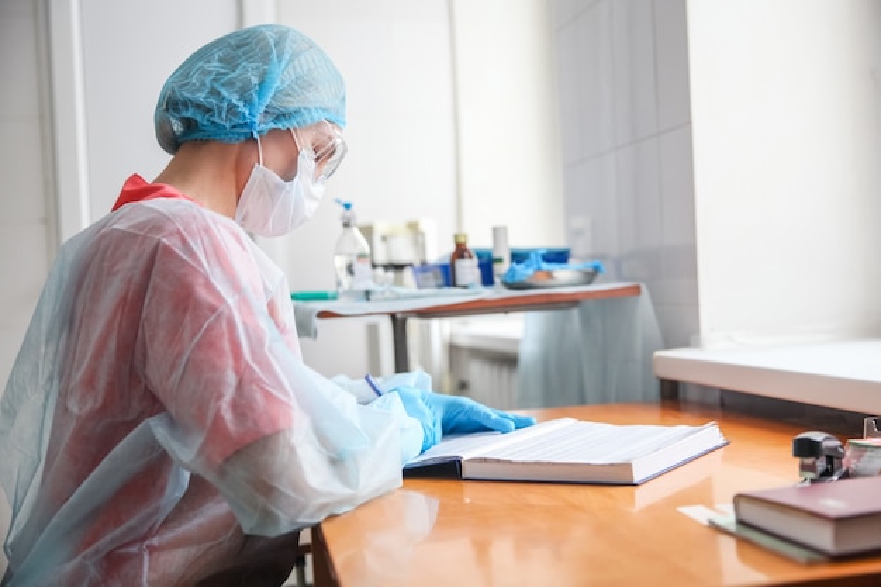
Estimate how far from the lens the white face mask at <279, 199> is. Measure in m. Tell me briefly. Roughly 1.79 m from the viewpoint.
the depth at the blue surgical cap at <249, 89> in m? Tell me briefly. 1.69 m, roughly.
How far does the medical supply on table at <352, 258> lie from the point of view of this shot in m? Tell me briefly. I'd say 2.76 m.
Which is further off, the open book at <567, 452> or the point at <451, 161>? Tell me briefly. I think the point at <451, 161>.
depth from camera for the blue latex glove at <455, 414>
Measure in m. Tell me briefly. Roughly 1.75 m from the viewpoint.
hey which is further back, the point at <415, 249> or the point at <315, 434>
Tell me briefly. I'd go with the point at <415, 249>.
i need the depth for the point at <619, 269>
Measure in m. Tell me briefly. The point at <619, 269> sits about 2.52 m away.
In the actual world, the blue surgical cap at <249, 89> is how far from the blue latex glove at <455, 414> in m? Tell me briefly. Just about 0.49 m.
